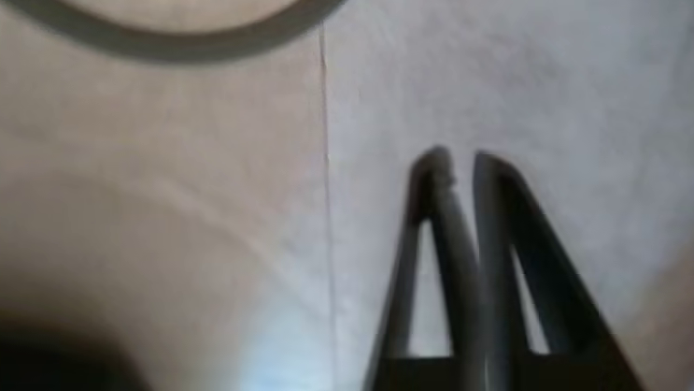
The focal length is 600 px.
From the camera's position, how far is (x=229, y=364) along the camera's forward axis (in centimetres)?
59.7

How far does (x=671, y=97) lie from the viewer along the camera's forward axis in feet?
1.660

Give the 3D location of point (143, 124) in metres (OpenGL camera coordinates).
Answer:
(-0.136, 0.048, -0.427)

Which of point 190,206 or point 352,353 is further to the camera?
point 352,353

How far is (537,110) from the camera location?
1.596 ft

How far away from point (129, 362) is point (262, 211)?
199mm

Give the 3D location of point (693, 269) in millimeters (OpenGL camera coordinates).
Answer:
(411, -89, -670)

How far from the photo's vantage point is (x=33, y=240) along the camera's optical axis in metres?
0.467

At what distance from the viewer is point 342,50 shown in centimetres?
42.1

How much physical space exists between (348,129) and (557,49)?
0.571ft

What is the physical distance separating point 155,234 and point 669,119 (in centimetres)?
45.5

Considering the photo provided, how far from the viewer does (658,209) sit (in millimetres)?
594

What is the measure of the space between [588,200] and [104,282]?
0.436 meters

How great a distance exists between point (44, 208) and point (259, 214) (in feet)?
0.488

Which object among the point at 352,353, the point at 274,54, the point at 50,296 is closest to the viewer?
the point at 274,54

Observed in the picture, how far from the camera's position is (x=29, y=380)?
0.463 meters

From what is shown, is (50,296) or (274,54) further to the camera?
(50,296)

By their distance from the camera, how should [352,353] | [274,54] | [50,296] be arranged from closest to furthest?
1. [274,54]
2. [50,296]
3. [352,353]

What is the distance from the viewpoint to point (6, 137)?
0.414 metres

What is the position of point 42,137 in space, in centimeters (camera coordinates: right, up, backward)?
(-19.7, 3.8, -41.9)

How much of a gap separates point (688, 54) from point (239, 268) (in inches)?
16.75

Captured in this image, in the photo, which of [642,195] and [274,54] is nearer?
[274,54]

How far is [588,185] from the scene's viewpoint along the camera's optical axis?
55.2 cm
